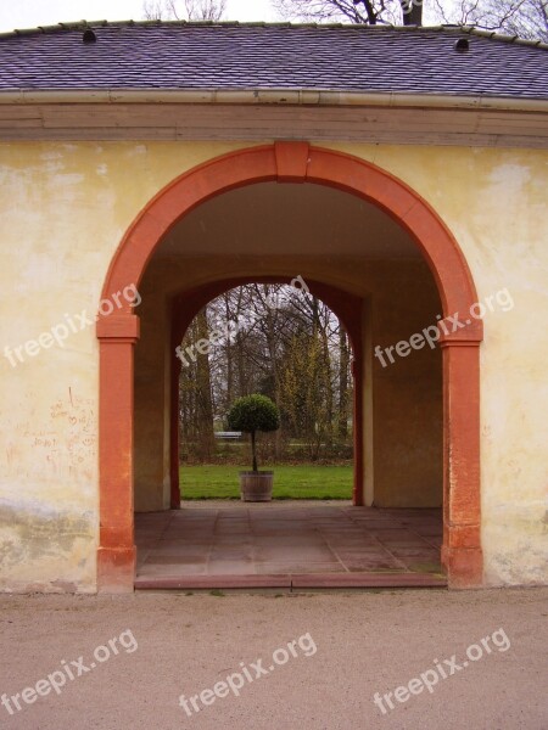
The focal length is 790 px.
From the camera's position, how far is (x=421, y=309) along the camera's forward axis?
438 inches

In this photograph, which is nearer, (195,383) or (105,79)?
(105,79)

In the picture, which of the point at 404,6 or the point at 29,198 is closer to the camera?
the point at 29,198

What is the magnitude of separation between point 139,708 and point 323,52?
258 inches

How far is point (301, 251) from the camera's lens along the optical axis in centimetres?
1070

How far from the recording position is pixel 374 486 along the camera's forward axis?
36.2 ft

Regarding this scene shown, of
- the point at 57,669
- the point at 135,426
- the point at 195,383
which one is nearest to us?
the point at 57,669

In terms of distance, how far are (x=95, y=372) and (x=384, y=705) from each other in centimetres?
345

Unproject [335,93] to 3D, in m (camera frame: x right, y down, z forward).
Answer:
(0.47, -2.09, 6.11)

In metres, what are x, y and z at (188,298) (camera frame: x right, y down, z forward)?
(-1.30, -1.00, 12.01)

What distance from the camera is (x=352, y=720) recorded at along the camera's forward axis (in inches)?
153

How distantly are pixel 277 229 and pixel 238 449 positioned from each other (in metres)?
14.0

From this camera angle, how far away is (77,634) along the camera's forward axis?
17.2ft

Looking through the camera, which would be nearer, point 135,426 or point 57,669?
point 57,669

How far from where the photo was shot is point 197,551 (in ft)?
24.9

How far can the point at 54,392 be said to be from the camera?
6.32 meters

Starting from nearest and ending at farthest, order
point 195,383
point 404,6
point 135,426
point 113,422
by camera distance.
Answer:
point 113,422, point 135,426, point 404,6, point 195,383

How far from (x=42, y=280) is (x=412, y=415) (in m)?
6.12

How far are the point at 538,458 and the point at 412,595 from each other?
5.08 feet

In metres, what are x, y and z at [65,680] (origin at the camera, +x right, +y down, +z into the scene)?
(-1.16, 1.76, 4.42)

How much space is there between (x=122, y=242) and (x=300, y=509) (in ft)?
19.1

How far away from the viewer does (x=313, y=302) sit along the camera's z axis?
77.0 feet

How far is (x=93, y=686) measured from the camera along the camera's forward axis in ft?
14.1
